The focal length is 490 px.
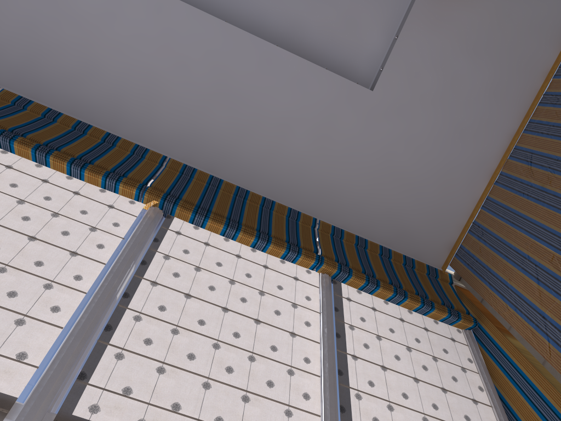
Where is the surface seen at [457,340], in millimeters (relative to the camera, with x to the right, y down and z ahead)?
(1439, 1077, 4206)

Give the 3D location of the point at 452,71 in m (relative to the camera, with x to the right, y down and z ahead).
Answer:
(1.50, -1.34, 4.53)

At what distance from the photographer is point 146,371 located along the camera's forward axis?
2.63 meters

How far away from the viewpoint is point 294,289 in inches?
150

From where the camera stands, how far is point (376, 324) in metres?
3.89

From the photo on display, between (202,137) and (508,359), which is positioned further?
(202,137)

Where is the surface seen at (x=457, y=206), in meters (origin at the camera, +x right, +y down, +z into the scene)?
(1.68, -0.09, 4.89)

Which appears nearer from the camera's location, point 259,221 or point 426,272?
point 259,221

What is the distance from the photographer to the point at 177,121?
4504mm

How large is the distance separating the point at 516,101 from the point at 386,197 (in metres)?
1.53

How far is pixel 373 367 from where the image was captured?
3.45m

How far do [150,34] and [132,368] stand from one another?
2964 millimetres

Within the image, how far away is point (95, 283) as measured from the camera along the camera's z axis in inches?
230

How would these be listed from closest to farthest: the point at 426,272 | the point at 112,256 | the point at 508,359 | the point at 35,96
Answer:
the point at 508,359
the point at 35,96
the point at 426,272
the point at 112,256

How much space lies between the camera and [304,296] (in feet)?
12.4

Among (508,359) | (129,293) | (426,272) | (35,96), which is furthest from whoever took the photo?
(426,272)

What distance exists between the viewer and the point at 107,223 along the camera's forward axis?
3505 mm

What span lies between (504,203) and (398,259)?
1.11 meters

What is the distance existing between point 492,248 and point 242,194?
2334 millimetres

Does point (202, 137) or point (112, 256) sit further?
point (112, 256)

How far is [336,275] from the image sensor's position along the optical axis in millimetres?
4111

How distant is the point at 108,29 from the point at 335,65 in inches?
81.9

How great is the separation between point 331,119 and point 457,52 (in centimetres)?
130
